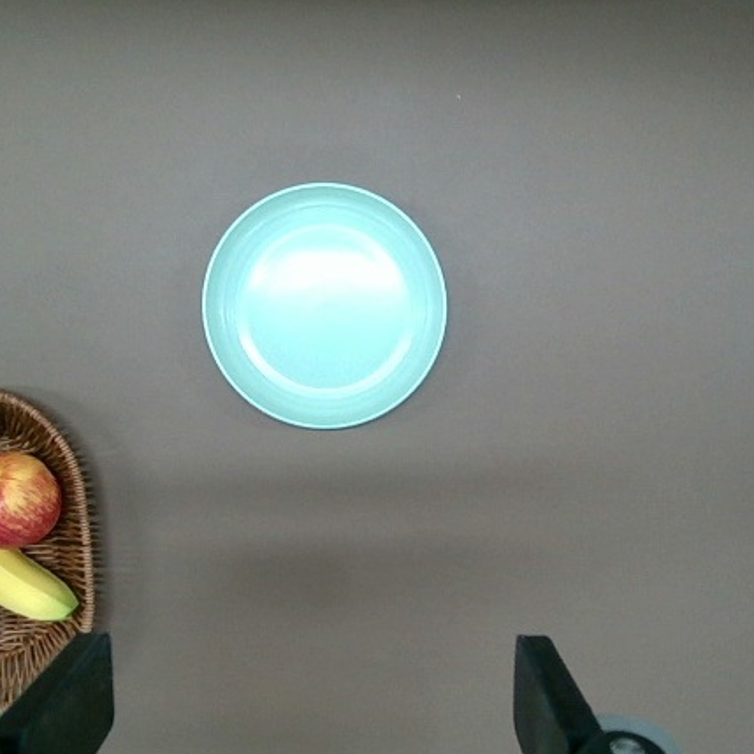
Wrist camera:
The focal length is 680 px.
Judging by the picture, is the gripper right of the red apple or left of it?
a: right
b: left
Answer: a
Would the gripper's fingertips need to travel more than 40 inches in a straight line to reach the pale mint plate seen at 324,301?
a: No
b: Yes
Answer: a
Using the pale mint plate seen at 324,301 as the anchor, which vertical direction in the image is the red apple? Pick up or down.
a: down
b: up
Answer: a
